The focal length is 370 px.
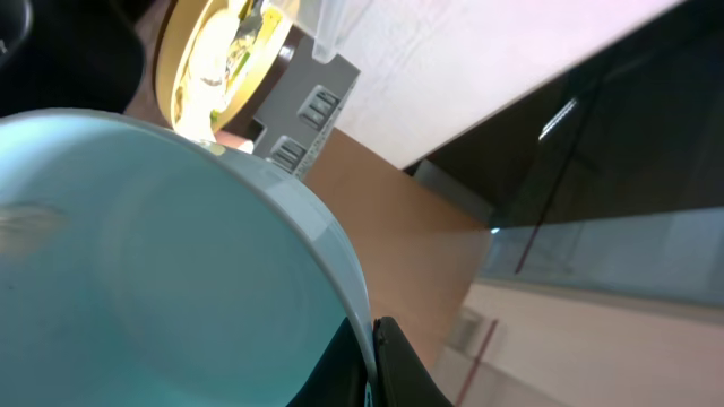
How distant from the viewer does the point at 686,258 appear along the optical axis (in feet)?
3.91

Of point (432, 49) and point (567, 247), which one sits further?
point (567, 247)

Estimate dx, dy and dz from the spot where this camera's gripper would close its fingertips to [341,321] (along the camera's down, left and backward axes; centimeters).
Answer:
(0.6, 0.7, -2.8)

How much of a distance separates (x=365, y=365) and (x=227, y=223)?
74 mm

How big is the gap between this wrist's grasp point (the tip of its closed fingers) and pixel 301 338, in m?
0.04

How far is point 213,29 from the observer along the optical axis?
250 mm

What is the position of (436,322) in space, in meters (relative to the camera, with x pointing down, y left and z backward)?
(0.430, -0.258, -1.333)

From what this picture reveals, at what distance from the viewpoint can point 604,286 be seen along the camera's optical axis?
52.59 inches

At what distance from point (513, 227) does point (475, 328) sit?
0.51 meters

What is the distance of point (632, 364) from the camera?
113.3cm

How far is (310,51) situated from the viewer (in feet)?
1.79

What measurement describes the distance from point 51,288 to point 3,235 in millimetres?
22

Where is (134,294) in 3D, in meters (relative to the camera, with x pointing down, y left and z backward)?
(0.033, 0.084, -0.132)

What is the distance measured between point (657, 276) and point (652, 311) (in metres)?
0.13

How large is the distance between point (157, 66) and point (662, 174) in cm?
179.6

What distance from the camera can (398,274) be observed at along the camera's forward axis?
1278 mm

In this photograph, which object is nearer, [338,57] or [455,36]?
[338,57]

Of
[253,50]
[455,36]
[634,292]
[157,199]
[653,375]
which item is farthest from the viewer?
[634,292]

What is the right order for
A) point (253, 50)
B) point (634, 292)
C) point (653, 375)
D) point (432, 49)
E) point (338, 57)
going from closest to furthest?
point (253, 50) → point (338, 57) → point (432, 49) → point (653, 375) → point (634, 292)

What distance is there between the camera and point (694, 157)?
1.40 metres

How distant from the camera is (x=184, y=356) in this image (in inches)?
5.44

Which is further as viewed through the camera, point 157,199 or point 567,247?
point 567,247

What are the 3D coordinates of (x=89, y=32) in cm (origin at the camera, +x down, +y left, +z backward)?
(-6.9, 10.9, -14.4)

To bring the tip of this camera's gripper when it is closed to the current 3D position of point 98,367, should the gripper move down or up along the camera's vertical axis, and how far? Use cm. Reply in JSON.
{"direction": "down", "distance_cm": 2.3}

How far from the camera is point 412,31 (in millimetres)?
643

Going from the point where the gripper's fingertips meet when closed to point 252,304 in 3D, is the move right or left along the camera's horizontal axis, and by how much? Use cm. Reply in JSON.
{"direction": "left", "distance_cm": 3.9}

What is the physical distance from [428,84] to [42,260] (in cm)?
73.7
